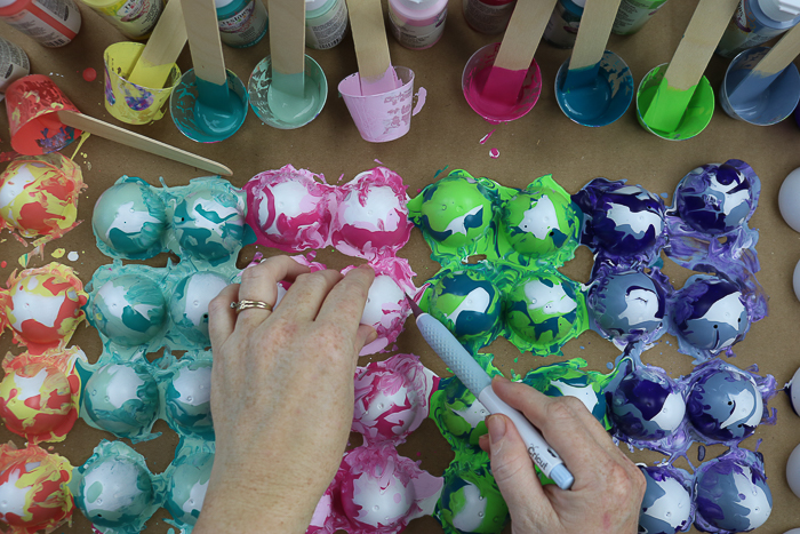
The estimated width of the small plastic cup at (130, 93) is 1.6 inches.
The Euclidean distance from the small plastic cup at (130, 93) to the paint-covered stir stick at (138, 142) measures 1.0 inches.
